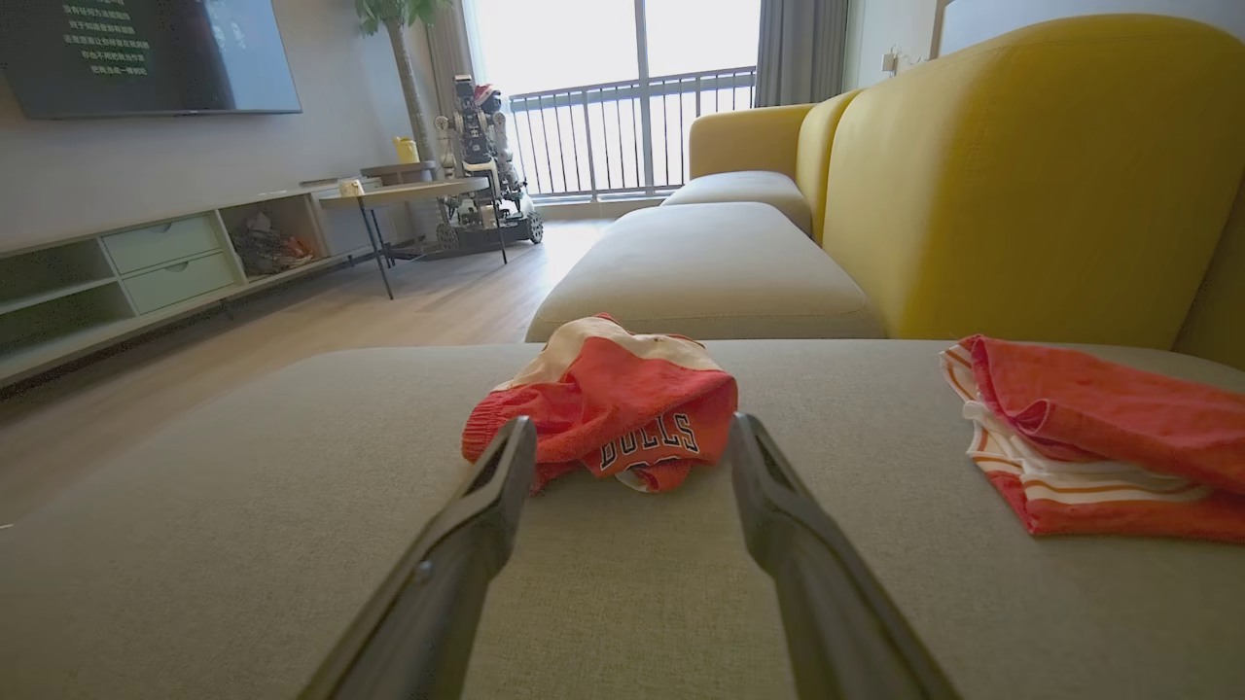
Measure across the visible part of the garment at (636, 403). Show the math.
True size ~ 16.2 cm
Opposite edges: (480, 403), (736, 403)
Apparent size = 736 - 480 = 256 px
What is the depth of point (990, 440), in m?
0.313
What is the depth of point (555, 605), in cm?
24.4
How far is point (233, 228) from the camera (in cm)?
232.9
